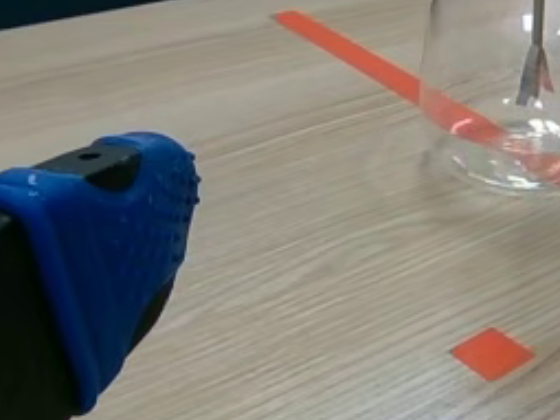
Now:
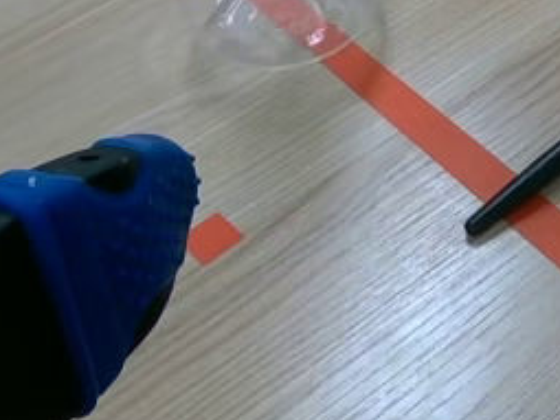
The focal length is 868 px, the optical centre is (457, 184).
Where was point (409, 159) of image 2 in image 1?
out of view
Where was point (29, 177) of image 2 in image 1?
on the gripper
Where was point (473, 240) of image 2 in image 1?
out of view
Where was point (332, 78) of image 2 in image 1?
out of view
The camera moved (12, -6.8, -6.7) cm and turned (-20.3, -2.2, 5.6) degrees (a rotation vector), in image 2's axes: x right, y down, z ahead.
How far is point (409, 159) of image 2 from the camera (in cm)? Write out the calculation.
In image 1: out of view, so can't triangulate
Depth: about 36.5 cm
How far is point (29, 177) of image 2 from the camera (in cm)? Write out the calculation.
In image 1: it moves with the camera, so can't triangulate
Depth: about 8.8 cm
